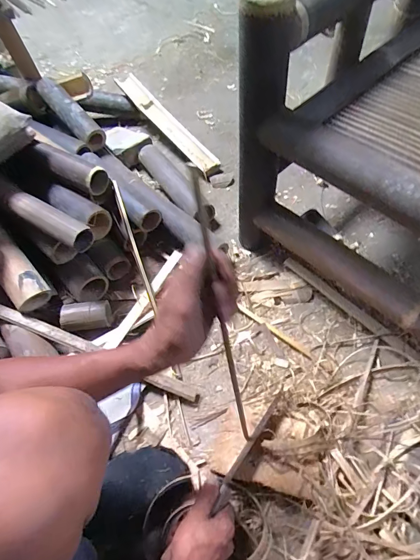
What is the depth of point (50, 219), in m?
0.66
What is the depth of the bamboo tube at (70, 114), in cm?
99.2
